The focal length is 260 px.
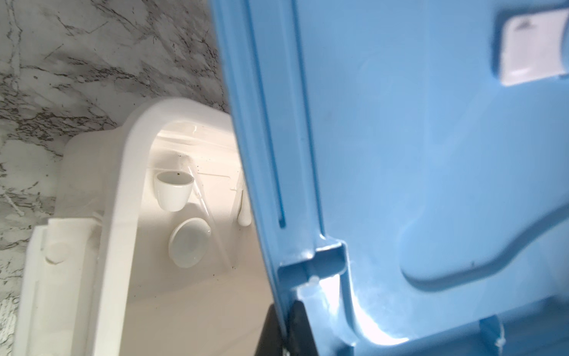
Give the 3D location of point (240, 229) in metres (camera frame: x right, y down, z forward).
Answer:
(-0.080, 0.088, 0.468)

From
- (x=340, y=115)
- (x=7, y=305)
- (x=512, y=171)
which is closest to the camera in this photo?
(x=340, y=115)

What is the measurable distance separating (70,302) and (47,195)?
146mm

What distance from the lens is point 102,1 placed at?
0.246 metres

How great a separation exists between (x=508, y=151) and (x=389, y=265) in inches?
2.68

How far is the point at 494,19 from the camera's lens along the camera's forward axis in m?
0.091

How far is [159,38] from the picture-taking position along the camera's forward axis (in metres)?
0.297

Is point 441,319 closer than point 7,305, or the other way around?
point 441,319

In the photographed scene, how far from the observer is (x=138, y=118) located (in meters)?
0.128

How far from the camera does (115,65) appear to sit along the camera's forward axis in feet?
0.863

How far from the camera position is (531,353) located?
0.408ft

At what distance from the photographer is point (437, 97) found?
3.68 inches

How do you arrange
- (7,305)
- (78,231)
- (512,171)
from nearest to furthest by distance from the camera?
(512,171) → (78,231) → (7,305)

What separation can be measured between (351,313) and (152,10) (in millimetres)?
344

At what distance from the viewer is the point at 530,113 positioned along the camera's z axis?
0.352ft

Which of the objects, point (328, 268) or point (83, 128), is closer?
point (328, 268)

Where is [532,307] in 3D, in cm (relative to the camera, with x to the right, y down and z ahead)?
(12.1, 5.9, 12.8)

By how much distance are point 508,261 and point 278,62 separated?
0.139 meters

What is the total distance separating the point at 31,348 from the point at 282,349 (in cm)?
14.3

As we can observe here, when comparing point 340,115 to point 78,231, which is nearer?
point 340,115

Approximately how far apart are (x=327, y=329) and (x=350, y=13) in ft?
0.343

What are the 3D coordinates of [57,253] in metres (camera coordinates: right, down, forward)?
(-0.117, 0.036, 0.131)

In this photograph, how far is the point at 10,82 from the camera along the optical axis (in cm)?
20.4
